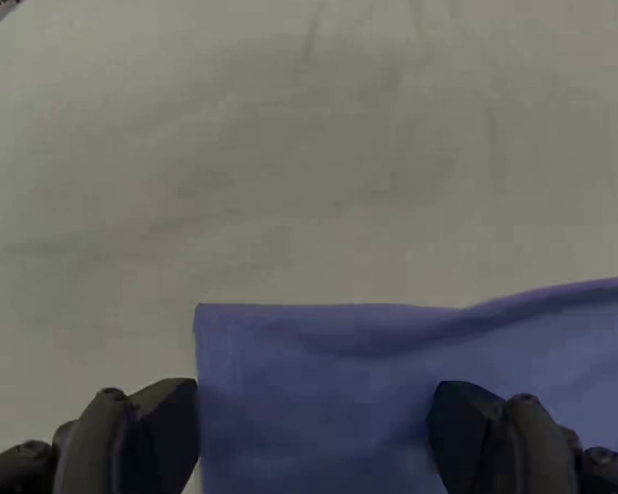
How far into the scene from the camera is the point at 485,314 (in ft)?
0.448

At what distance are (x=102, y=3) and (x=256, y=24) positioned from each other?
264 millimetres

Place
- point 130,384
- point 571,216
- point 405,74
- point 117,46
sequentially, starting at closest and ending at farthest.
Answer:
point 130,384 → point 571,216 → point 405,74 → point 117,46

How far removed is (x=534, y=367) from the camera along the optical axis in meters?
0.126

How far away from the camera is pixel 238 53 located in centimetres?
18.9

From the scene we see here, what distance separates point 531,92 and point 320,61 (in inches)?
6.01

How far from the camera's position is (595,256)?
0.145m

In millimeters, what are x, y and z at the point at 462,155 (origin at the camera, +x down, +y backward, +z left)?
(-48, -149, -81)

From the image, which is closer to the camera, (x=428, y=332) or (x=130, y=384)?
(x=130, y=384)

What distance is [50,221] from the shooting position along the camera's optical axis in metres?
0.144

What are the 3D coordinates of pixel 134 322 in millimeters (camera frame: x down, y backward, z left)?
(33, -122, 76)

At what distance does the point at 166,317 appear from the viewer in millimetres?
123

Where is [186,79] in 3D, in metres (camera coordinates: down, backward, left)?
(-0.111, -0.181, 0.082)

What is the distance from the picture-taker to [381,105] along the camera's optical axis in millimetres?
163

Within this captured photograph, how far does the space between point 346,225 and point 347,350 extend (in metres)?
0.056

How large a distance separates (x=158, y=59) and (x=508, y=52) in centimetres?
27.6

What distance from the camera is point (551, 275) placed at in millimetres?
142

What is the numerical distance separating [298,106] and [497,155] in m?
0.114

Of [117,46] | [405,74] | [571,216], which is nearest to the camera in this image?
[571,216]

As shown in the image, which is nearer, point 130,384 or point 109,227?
point 130,384

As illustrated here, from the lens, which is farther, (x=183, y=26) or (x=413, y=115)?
(x=183, y=26)

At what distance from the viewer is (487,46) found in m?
0.192

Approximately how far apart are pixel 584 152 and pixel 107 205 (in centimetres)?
29.4
